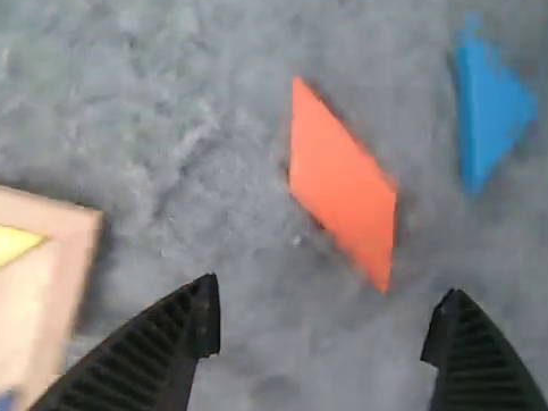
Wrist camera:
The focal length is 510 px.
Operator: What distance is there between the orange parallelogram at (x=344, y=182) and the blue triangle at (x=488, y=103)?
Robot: Around 2.2 inches.
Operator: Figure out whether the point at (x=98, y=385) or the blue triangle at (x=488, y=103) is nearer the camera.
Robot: The point at (x=98, y=385).
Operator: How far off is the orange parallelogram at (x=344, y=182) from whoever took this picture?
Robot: Around 6.8 inches.
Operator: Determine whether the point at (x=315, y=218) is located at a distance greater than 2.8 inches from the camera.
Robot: Yes.
